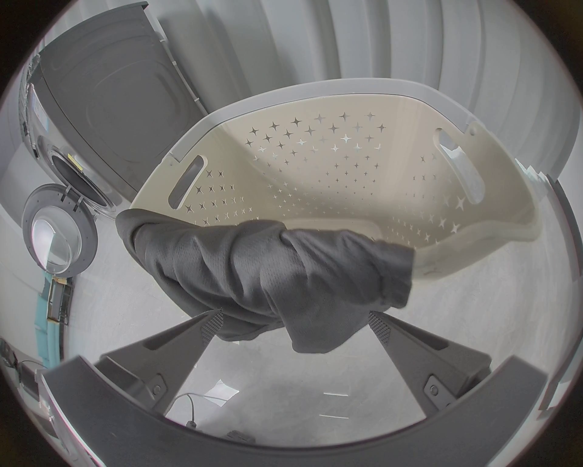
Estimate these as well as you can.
[request] From the camera's viewpoint, is the spot at (235, 112) closer in than the garment near (266, 274)? True or false?
[reply] False
[request] Estimate how far from the lens the basket near (316, 92) is.
[reply] 19.0 cm
[request] Depth check: is the spot at (322, 365) in front of the spot at (273, 197) from the camera's point of view? True or false?
[reply] True
[request] Check whether the spot at (260, 184) lies at a greater depth than the spot at (340, 282). True or false?
[reply] True
[request] How far into the scene is the spot at (306, 123), counting from the camera?
[reply] 23.5 cm
[request] In this picture, how far from the camera is the spot at (328, 275)?
[reply] 8.0 cm
[request] Measure the straight-line distance from the spot at (322, 365) to the spot at (273, 197).
[reply] 43.1 cm
